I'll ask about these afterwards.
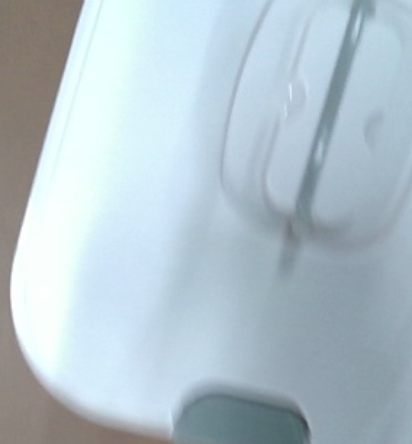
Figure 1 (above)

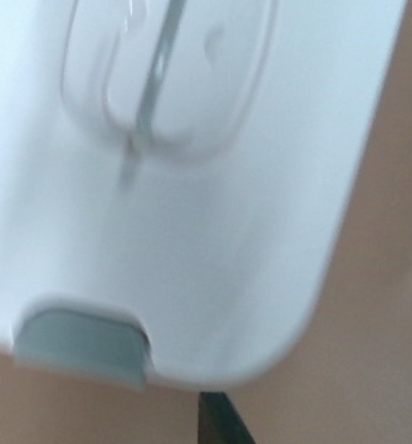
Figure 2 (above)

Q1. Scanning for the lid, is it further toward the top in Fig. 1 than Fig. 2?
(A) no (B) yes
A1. A

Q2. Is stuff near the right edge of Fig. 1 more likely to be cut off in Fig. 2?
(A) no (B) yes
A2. A

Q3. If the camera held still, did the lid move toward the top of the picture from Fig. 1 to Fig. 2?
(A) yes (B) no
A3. A

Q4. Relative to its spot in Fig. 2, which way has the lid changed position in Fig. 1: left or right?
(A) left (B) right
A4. B

